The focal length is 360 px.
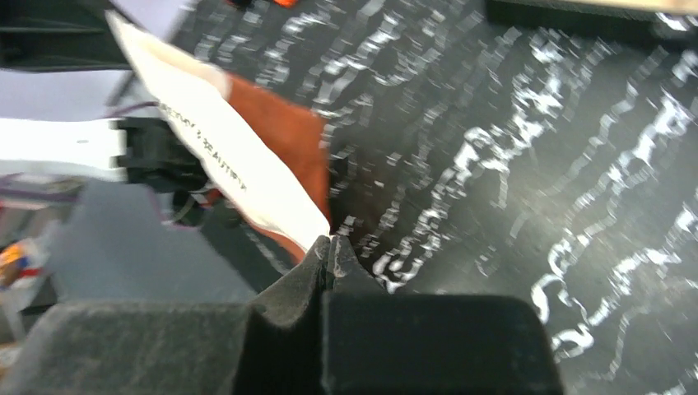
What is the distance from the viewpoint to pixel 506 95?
0.39 metres

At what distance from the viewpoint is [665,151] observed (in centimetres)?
32.4

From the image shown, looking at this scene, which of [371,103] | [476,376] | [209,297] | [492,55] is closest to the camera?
[476,376]

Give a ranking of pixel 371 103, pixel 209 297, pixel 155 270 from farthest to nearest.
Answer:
pixel 155 270 > pixel 209 297 > pixel 371 103

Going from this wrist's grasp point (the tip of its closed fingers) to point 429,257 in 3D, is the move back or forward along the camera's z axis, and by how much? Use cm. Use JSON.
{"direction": "forward", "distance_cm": 25.0}

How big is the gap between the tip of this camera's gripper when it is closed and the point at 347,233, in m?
0.30

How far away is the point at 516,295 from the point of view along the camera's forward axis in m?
0.36

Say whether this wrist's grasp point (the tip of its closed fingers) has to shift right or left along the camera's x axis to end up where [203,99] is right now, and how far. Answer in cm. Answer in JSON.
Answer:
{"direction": "left", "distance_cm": 7.4}

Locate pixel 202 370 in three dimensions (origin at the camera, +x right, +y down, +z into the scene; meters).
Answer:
(-0.012, 0.014, 0.029)

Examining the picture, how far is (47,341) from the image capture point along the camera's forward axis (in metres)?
0.03

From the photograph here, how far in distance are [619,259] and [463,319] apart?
383 millimetres

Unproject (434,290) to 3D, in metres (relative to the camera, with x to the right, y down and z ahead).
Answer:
(0.092, 0.098, 0.390)

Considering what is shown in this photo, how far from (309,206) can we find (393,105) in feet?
1.00

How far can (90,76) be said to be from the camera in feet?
2.06

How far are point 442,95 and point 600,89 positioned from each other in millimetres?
157

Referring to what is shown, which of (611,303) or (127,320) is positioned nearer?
(127,320)

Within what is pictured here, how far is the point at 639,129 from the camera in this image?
334 millimetres

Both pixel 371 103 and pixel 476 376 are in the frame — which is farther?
pixel 371 103

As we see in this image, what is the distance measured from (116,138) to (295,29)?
288mm

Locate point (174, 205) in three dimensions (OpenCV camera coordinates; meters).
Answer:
(-0.286, 0.007, 0.581)

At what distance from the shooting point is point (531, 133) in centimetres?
37.4

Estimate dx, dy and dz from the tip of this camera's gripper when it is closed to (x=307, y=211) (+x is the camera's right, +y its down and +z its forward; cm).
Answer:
(-1.2, -1.2, 2.3)

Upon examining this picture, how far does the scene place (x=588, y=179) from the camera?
13.65 inches

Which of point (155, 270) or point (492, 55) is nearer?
point (492, 55)

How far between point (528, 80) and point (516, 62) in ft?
0.08

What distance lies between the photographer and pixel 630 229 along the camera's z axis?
12.86 inches

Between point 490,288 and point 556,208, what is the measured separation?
104 mm
